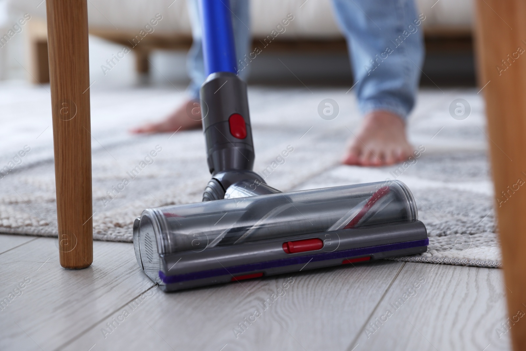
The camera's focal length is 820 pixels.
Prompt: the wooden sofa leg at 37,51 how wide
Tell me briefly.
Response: About 5.9 cm across.

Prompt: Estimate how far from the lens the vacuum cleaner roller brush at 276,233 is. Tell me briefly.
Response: Maybe 69.0 cm.

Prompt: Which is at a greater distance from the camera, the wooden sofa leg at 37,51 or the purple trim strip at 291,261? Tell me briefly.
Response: Probably the wooden sofa leg.

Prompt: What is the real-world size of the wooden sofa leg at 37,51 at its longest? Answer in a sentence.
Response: I'd put the wooden sofa leg at 37,51 at 19.4 cm.

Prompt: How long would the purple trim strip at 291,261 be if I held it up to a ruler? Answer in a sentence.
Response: It comes to about 22.5 cm.

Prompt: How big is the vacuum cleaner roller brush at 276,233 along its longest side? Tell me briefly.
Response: Estimated 23.9 cm.

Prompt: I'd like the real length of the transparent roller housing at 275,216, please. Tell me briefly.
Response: Roughly 23.7 cm at its longest.

